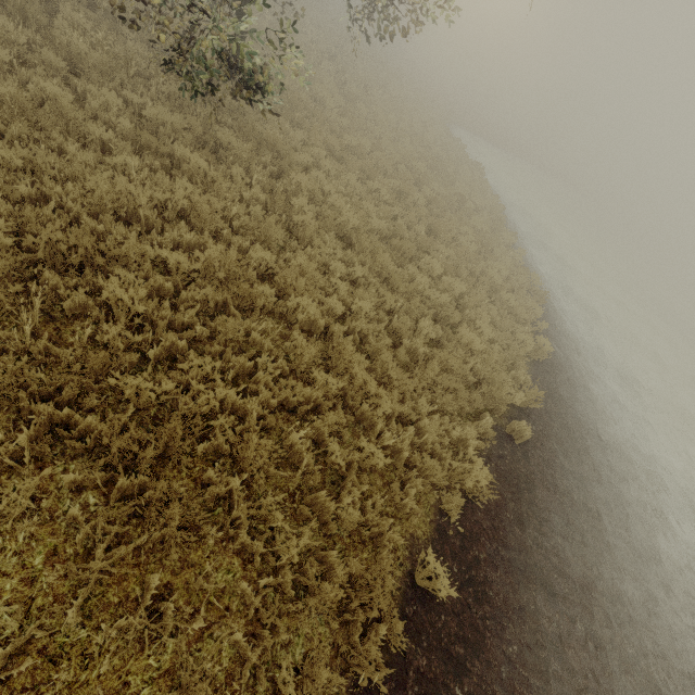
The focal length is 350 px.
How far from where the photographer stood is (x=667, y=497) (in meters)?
9.64

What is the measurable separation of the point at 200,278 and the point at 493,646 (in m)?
6.61

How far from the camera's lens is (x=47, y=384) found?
368 centimetres

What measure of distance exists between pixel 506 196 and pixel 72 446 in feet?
93.2

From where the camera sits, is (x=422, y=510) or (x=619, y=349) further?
(x=619, y=349)

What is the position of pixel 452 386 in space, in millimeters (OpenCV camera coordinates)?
(2005, 738, 6648)

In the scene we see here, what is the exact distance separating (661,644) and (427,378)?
20.2 ft

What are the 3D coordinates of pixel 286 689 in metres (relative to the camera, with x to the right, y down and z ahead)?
(-0.54, 3.03, 3.08)

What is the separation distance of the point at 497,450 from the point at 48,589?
22.5 ft

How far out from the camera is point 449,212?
44.4ft

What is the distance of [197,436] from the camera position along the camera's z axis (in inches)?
157

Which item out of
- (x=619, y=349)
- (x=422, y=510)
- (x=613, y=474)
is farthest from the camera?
(x=619, y=349)

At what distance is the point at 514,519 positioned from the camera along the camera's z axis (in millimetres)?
6070

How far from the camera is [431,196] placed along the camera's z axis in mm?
13312

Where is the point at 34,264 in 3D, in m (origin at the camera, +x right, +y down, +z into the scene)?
(-3.98, -1.06, 4.42)

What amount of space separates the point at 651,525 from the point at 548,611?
5.18 metres

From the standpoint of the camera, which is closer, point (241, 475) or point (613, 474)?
point (241, 475)

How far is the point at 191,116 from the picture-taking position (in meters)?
7.86

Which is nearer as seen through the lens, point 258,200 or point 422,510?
point 422,510

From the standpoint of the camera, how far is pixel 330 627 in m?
3.71

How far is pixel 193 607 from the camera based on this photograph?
325cm

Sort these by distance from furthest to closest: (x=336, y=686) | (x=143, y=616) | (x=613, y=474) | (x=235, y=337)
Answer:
(x=613, y=474)
(x=235, y=337)
(x=336, y=686)
(x=143, y=616)
